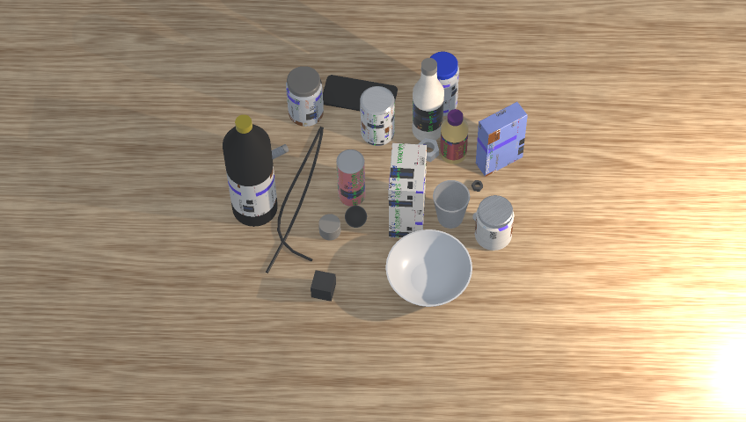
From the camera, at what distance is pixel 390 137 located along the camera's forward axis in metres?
3.650

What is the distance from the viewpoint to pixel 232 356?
11.302 feet

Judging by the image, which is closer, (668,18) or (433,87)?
(433,87)

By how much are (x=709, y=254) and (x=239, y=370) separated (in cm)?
91.5

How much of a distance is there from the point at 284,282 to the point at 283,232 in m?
0.108

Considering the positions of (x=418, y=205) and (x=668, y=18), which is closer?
(x=418, y=205)

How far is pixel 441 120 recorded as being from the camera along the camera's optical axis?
3619 millimetres

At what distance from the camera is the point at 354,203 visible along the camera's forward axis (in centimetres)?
358.3

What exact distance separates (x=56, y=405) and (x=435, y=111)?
35.54 inches

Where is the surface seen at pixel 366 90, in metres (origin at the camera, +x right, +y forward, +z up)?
(-0.013, 3.580, 0.231)

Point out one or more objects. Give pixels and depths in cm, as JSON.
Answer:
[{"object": "jar", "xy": [304, 96], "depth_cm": 358.8}, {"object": "can", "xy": [351, 178], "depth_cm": 349.6}]

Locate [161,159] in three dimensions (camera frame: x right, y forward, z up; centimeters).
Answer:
(-41.5, 365.2, 10.1)

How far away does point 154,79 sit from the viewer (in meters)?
3.744

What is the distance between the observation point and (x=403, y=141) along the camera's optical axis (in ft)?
12.027

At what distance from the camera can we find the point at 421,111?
3.569 meters

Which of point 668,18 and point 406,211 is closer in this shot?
point 406,211

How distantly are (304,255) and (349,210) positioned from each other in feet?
0.396

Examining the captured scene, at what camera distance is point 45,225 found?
3.584m
